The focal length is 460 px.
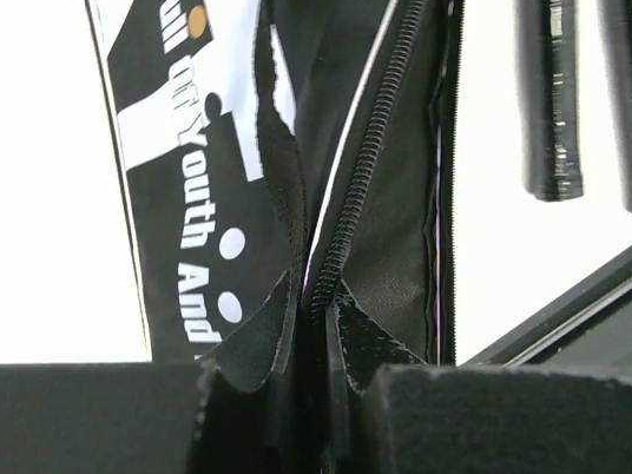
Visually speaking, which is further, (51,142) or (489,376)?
(51,142)

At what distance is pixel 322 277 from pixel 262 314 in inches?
0.80

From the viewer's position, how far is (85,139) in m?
0.277

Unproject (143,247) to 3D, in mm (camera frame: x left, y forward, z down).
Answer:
(109, 291, 6)

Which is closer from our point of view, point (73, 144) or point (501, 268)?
point (73, 144)

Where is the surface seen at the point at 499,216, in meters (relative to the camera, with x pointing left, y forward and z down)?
(-0.126, 0.316, -0.014)

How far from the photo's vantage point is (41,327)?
30.8cm

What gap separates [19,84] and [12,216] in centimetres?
8.0

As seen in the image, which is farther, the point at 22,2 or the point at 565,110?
the point at 565,110

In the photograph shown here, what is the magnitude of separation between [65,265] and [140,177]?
82 mm

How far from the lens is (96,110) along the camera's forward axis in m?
0.272

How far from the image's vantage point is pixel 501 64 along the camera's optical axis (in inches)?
11.30

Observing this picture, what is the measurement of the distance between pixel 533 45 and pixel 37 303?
0.358 m

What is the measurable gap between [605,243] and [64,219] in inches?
14.53

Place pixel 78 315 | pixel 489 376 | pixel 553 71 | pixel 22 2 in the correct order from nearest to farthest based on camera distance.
pixel 489 376 < pixel 22 2 < pixel 553 71 < pixel 78 315

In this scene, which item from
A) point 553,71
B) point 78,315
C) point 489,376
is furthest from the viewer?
point 78,315

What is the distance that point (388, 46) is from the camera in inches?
4.86

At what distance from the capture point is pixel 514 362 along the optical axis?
1.153 feet

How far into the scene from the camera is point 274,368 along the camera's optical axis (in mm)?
76

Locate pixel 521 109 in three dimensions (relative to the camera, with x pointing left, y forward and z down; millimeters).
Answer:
(-134, 297, -83)

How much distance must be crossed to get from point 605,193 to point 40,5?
0.374 metres

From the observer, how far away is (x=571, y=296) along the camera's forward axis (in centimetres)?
33.9

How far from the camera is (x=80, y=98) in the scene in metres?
0.269
